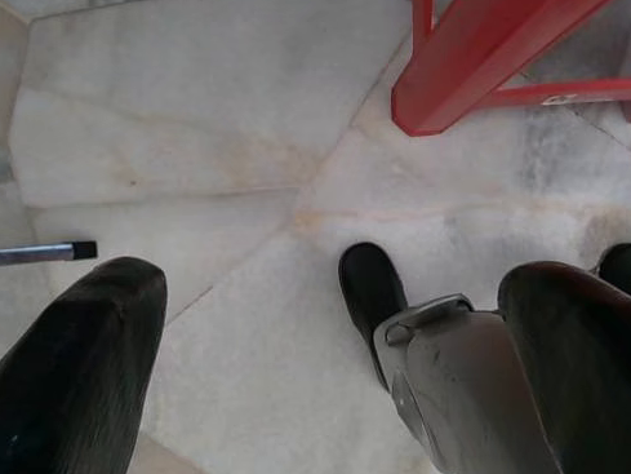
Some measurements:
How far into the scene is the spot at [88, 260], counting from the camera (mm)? 644 mm
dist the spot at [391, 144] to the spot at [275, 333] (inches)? 10.7 in
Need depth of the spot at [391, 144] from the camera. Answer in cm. 64.2 cm
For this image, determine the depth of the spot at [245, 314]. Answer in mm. 644 mm
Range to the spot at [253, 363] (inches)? 25.4 in
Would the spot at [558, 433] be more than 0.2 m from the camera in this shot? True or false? false
